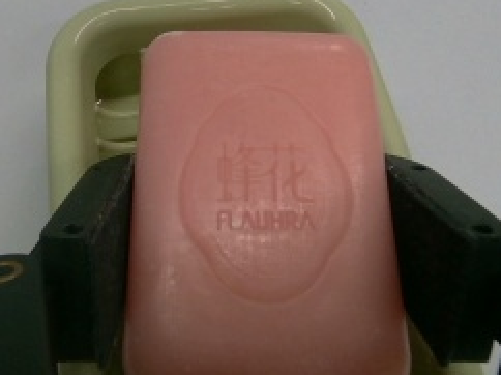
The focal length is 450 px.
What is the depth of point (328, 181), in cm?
7.7
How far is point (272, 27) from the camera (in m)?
0.130
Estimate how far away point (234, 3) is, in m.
0.124
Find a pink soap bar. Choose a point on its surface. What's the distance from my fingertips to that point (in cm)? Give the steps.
Where the fingertips would meet: pixel (245, 191), depth ≈ 11.4 cm
Pink soap bar: pixel (266, 311), depth ≈ 7.0 cm
Forward = object depth - fingertip depth = 7.0 - 11.4 = -4.4 cm
Right of the fingertips ≈ 0.0 cm
Down from the fingertips ≈ 1.6 cm
Total distance = sqrt(forward^2 + right^2 + down^2) = sqrt((-4.4)^2 + 0.0^2 + 1.6^2) = 4.7 cm
